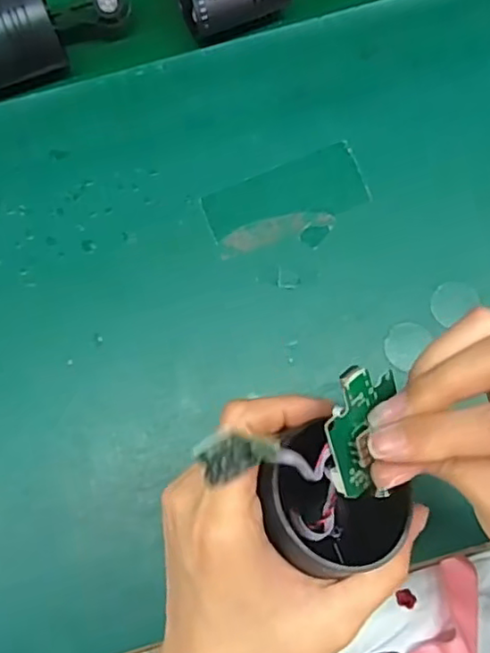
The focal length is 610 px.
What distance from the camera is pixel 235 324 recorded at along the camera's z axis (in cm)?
37.0

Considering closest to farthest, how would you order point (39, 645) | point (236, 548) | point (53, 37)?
point (236, 548) → point (39, 645) → point (53, 37)

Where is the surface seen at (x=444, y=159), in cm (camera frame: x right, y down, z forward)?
(12.8, -10.6, 39.3)

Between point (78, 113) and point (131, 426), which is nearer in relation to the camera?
point (131, 426)

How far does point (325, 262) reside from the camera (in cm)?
37.5

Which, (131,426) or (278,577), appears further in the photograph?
(131,426)

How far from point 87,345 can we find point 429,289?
0.690 ft

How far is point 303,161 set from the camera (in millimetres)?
391

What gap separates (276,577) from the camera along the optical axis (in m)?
0.207

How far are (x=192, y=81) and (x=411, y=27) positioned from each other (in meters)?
0.152

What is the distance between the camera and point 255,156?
393 mm

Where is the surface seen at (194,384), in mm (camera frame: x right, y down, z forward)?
(-30, 35, 361)

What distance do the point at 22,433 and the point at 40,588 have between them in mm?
88

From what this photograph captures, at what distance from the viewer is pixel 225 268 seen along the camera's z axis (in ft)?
1.232

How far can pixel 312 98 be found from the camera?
1.315ft

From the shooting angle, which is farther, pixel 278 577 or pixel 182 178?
pixel 182 178

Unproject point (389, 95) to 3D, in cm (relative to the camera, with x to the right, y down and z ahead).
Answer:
(9.4, -15.0, 40.3)

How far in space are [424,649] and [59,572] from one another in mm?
226

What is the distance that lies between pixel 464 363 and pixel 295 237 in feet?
0.664

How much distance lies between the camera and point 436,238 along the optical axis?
37.9 cm

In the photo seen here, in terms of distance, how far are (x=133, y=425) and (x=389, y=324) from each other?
164 millimetres

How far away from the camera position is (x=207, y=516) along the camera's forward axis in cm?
20.3

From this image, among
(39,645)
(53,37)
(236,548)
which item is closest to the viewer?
(236,548)
